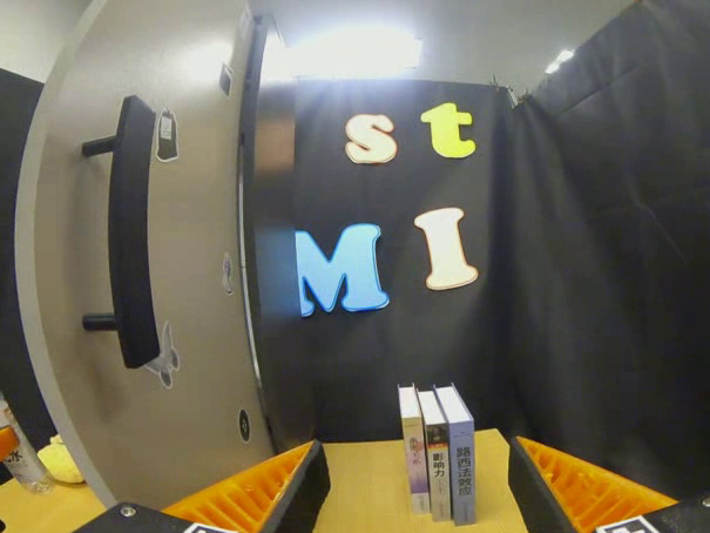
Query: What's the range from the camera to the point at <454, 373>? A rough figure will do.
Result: 1062 mm
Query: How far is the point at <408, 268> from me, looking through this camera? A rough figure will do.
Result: 1150 mm
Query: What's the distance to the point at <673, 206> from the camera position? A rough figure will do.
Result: 554 mm
